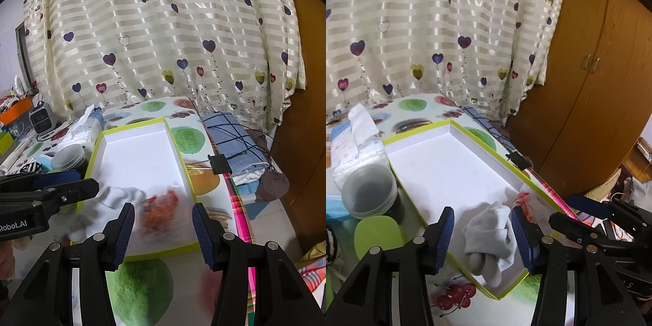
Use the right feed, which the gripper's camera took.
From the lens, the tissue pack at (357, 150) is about fourteen centimetres away.
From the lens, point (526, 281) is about fourteen centimetres away.
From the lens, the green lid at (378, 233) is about ten centimetres away.
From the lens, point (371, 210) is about eleven centimetres away.
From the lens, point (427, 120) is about thirty-four centimetres away.
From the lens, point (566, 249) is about seven centimetres away.
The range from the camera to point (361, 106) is nineteen centimetres.
